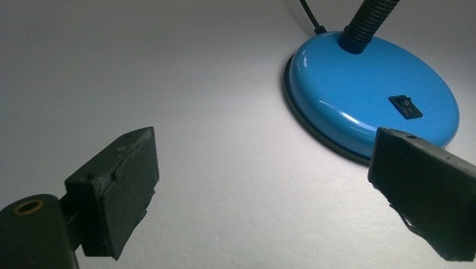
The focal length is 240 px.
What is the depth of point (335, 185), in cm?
15.8
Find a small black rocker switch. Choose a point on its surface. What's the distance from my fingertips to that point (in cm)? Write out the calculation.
Where the fingertips would meet: at (259, 138), depth ≈ 11.2 cm
Small black rocker switch: at (405, 105), depth ≈ 17.5 cm
Forward = object depth - fingertip depth = 17.5 - 11.2 = 6.3 cm
Right of the fingertips ≈ 11.1 cm
Down from the fingertips ≈ -2.3 cm
Distance = √(forward² + right² + down²) = √(6.3² + 11.1² + (-2.3)²) = 13.0 cm
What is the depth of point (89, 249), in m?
0.06
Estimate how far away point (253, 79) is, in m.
0.21
